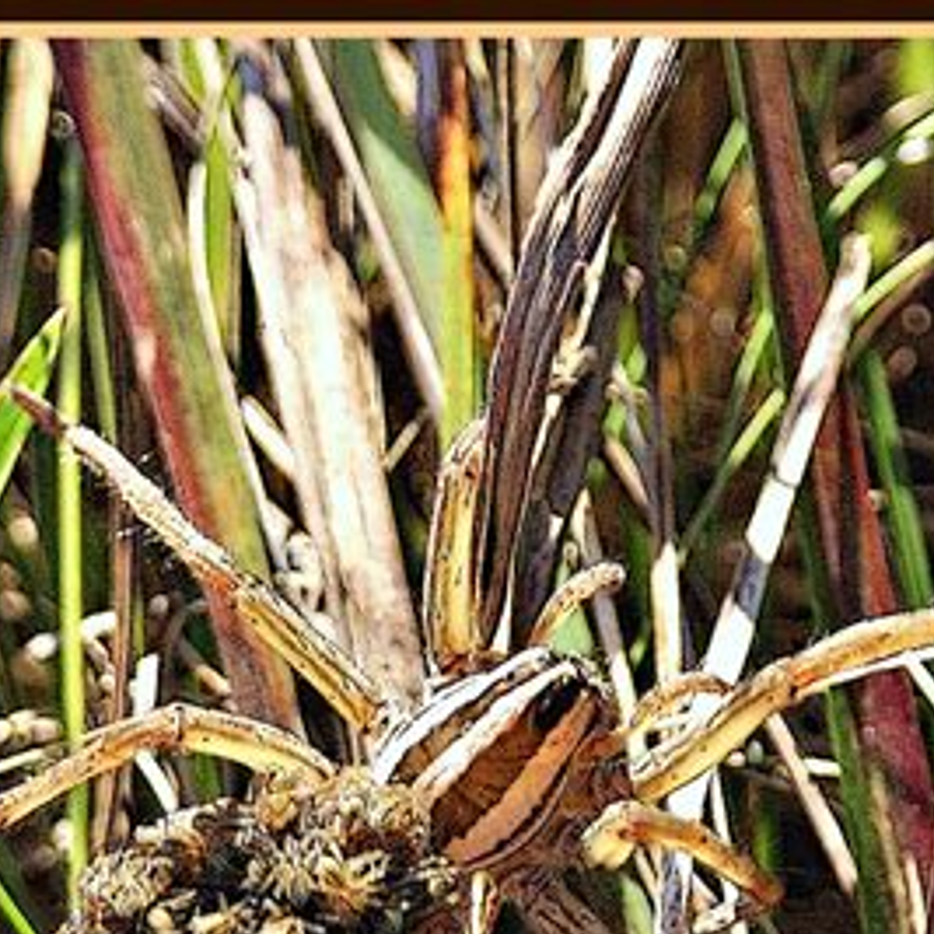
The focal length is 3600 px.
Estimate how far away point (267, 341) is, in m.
0.15
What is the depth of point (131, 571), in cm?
14.8
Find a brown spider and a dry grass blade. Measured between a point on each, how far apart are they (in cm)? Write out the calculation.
Brown spider: at (379, 865), depth ≈ 13.0 cm
Dry grass blade: at (327, 390), depth ≈ 15.0 cm
Offset in the image plane ≈ 2.0 cm
Depth offset = 15.0 - 13.0 = 2.0 cm
Straight-line distance = √(offset in the image plane² + depth offset²) = √(2.0² + 2.0²) = 2.8 cm
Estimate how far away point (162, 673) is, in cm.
15.1
